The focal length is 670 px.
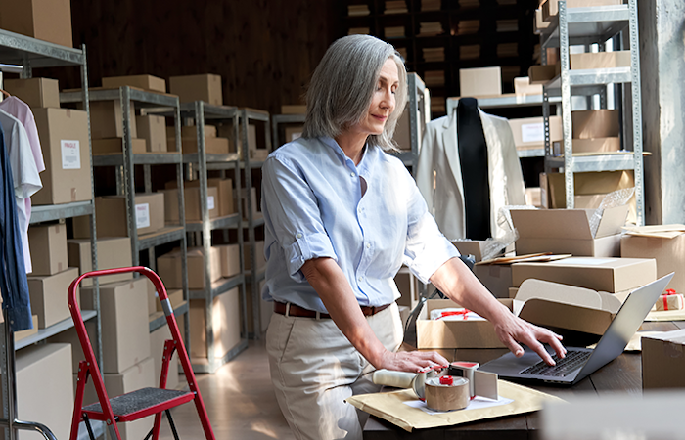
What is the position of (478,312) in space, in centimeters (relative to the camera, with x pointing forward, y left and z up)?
(153, -31, -21)

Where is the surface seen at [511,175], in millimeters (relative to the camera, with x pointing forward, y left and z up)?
(4117, -1034, 273)

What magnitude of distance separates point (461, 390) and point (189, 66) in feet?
21.6

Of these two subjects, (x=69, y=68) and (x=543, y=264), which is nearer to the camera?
(x=543, y=264)

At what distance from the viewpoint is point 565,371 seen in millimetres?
1318

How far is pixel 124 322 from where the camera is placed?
334 centimetres

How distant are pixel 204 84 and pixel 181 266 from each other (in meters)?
1.50

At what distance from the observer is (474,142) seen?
13.5ft

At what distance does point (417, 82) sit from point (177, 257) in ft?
6.45

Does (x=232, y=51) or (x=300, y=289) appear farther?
(x=232, y=51)

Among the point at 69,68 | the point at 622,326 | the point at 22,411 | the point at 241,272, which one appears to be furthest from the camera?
the point at 69,68

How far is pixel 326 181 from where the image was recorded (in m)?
1.44

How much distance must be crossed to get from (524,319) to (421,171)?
242 centimetres

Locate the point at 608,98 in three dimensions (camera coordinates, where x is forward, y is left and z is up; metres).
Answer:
(4.52, -1.78, 0.82)

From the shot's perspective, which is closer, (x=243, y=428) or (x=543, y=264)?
(x=543, y=264)

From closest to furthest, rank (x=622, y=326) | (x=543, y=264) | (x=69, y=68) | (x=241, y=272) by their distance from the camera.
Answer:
(x=622, y=326), (x=543, y=264), (x=241, y=272), (x=69, y=68)

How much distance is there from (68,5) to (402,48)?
16.1 ft

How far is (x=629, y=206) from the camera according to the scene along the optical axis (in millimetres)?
2943

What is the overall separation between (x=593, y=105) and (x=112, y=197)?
327 centimetres

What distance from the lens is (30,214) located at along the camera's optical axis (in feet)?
8.82

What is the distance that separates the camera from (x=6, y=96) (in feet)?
9.44

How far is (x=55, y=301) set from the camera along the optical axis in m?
2.89

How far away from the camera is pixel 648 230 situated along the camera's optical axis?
237cm
